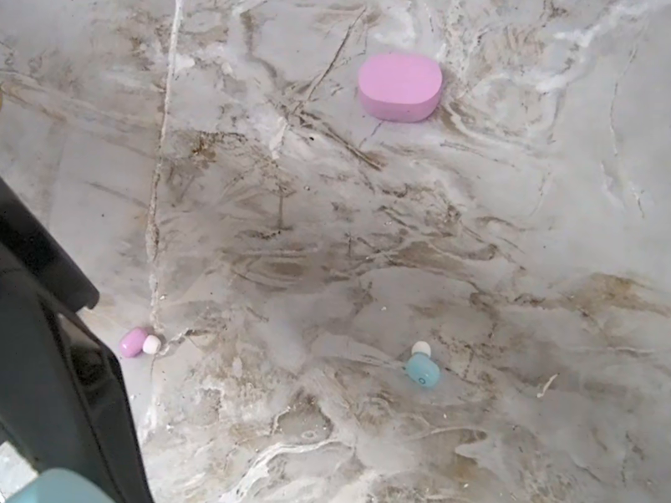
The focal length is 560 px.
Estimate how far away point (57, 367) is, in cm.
11.8
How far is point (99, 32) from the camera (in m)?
0.47
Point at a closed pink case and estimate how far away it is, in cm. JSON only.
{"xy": [399, 85], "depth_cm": 39.5}
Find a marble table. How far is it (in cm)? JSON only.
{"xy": [656, 271], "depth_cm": 35.9}
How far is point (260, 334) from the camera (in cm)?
37.9
